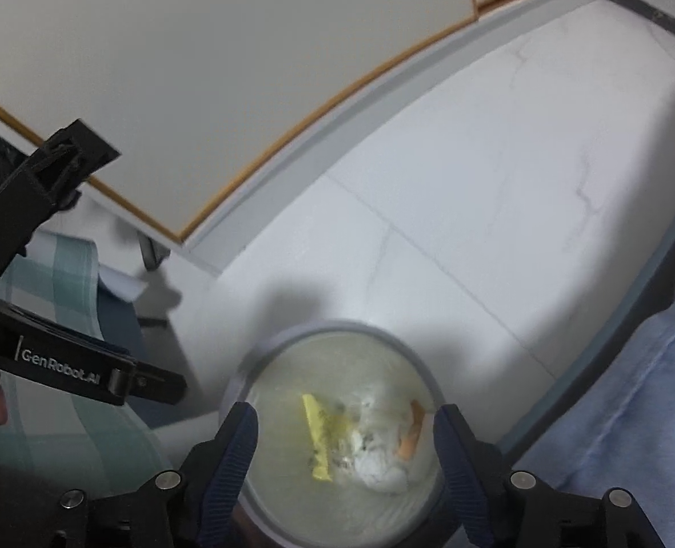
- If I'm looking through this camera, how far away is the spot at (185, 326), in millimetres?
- Somewhere near 686 millimetres.
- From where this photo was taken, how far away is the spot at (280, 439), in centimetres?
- That's 36.1 centimetres.
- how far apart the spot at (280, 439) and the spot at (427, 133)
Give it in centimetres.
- Around 62.3 centimetres.
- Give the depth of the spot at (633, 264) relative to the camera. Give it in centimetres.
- About 43.2 centimetres.
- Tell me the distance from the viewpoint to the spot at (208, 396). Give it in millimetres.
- The camera is 598 millimetres from the spot at (208, 396).
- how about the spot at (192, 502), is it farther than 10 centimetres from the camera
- no
